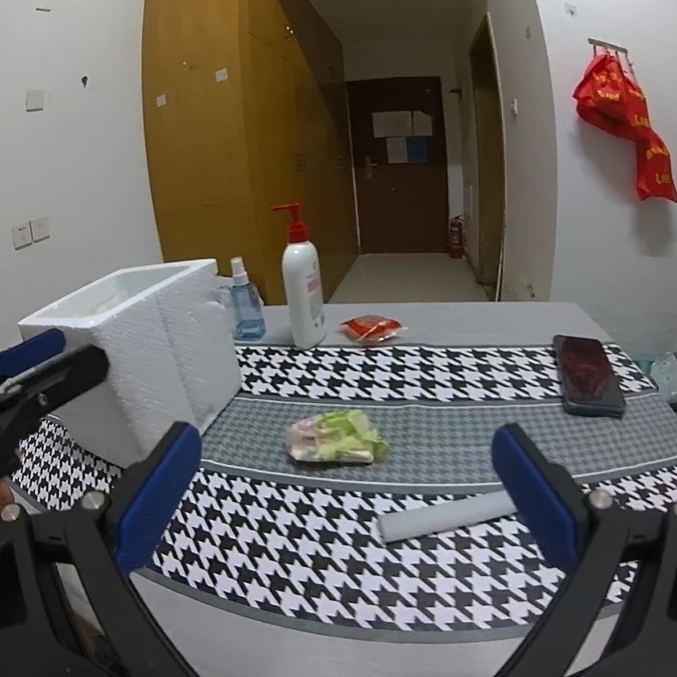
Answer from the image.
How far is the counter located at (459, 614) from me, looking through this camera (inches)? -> 6.0 inches
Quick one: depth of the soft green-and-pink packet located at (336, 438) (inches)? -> 11.5 inches
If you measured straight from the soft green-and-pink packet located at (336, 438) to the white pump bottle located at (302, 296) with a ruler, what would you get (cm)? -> 22.2 centimeters
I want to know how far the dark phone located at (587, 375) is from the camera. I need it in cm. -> 33.9 centimeters
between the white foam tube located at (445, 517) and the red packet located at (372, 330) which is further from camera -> the red packet
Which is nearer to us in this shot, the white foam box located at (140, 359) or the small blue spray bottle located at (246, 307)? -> the white foam box
